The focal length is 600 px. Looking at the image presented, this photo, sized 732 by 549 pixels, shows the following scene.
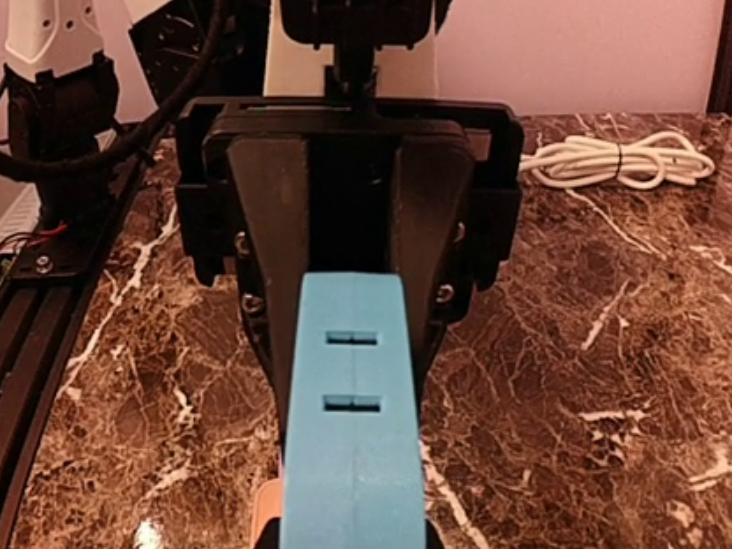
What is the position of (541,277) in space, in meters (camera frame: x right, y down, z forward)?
(0.123, 0.003, 0.411)

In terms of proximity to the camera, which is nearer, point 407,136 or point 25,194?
point 407,136

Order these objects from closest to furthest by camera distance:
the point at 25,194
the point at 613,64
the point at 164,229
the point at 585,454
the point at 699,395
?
the point at 585,454 → the point at 699,395 → the point at 164,229 → the point at 25,194 → the point at 613,64

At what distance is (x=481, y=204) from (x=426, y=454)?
0.542 ft

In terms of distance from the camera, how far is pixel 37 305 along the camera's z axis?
40.1 centimetres

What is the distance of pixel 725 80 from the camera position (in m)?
0.685

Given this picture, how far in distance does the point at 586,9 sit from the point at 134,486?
2.220 ft

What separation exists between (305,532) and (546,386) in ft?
0.953

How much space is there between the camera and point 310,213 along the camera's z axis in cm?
13.8

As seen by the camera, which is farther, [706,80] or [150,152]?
[706,80]

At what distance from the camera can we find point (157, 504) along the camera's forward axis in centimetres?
27.0

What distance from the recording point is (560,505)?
26.7 cm

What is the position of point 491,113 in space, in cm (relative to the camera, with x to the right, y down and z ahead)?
(3.7, -4.7, 17.0)

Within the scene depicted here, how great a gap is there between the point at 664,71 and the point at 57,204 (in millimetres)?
728

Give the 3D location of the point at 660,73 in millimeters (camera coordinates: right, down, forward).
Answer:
(392, -260, 701)

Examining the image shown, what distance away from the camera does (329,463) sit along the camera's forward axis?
6.8 cm

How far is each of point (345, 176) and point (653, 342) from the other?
0.280 meters

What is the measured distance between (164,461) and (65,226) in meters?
0.256

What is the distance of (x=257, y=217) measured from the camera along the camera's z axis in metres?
0.135

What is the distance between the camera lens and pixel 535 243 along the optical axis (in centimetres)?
44.6

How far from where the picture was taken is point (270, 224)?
13.4 centimetres

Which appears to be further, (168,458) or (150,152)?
(150,152)

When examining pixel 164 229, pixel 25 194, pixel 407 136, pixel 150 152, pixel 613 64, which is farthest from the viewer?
pixel 613 64
